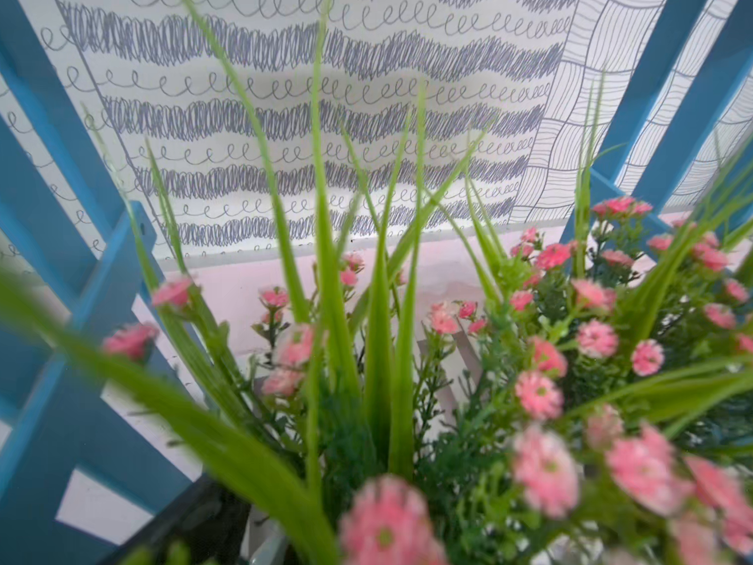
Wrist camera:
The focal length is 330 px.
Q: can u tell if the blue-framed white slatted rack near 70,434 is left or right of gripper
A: Left
